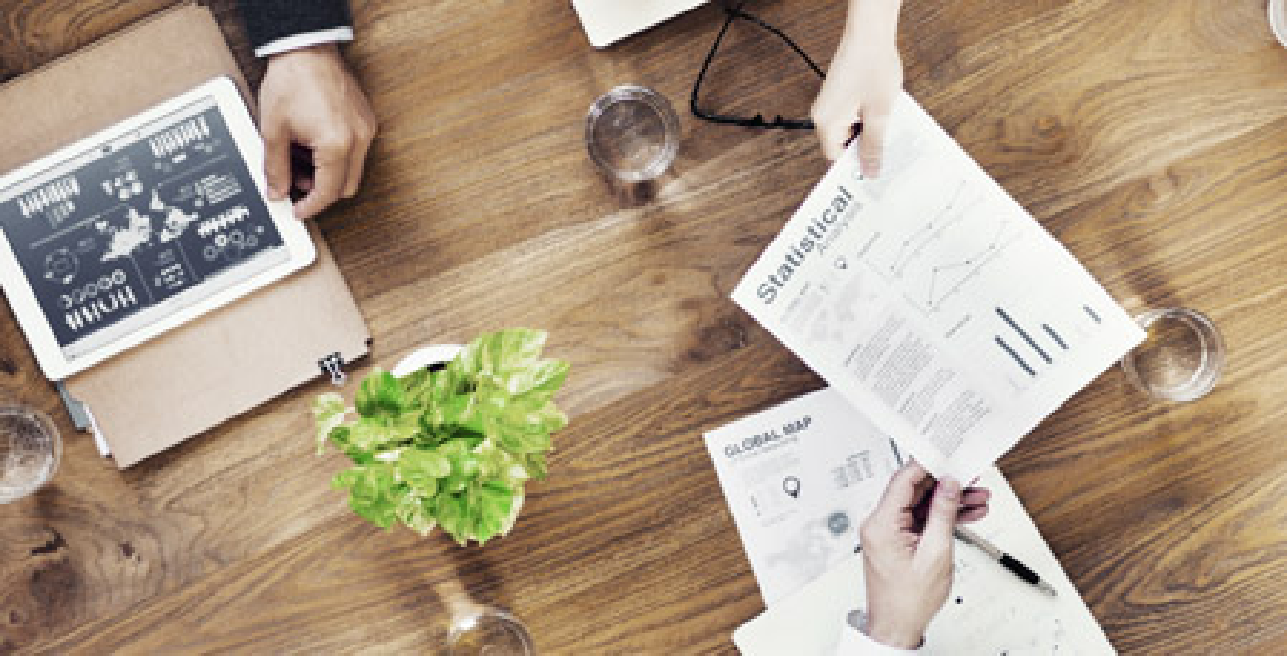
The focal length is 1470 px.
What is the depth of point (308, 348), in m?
1.26
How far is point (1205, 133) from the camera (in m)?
1.30
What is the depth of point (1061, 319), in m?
1.23
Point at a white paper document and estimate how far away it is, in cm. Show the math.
Position in the image: (935, 302)
Opposite edges: (798, 210), (1073, 393)
Apparent span = sqrt((1073 - 798)^2 + (393 - 210)^2) = 330 px
Actual span: about 27.9 cm
Depth = focal length * actual span / apparent span = 1470 * 27.9 / 330 = 124.3 cm
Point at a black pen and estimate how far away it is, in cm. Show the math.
Position in the image: (1004, 560)
Opposite edges: (955, 528), (1053, 591)
Apparent span = sqrt((1053 - 955)^2 + (591 - 528)^2) = 117 px
Actual span: about 10.0 cm
Depth = focal length * actual span / apparent span = 1470 * 10.0 / 117 = 125.6 cm
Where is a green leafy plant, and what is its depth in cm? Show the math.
Position in the image: (448, 436)
Opposite edges: (333, 485), (566, 376)
Apparent span = sqrt((566 - 333)^2 + (485 - 376)^2) = 257 px
Actual span: about 18.6 cm
Depth = focal length * actual span / apparent span = 1470 * 18.6 / 257 = 106.4 cm
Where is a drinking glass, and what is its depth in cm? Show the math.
Position in the image: (1176, 356)
Opposite edges: (1136, 385), (1213, 328)
Apparent span = sqrt((1213 - 1136)^2 + (385 - 328)^2) = 96 px
Actual span: about 8.5 cm
Depth = focal length * actual span / apparent span = 1470 * 8.5 / 96 = 130.2 cm
